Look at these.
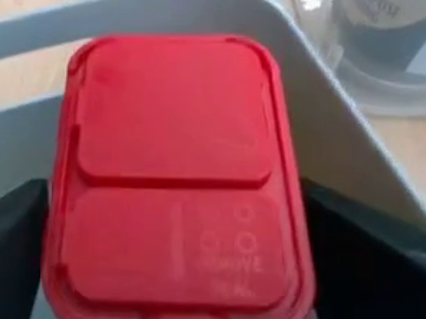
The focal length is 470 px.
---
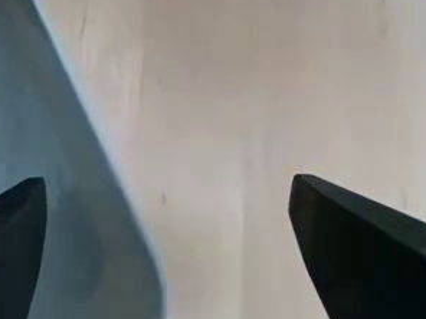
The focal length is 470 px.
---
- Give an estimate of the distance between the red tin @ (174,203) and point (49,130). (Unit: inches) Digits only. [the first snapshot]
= 3.5
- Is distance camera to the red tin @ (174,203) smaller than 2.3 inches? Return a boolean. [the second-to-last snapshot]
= false
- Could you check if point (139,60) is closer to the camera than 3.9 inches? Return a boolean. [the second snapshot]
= false
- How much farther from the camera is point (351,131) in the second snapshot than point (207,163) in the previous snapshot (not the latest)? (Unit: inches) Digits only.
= 5.5
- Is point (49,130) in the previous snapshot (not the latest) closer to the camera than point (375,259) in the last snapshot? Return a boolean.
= false
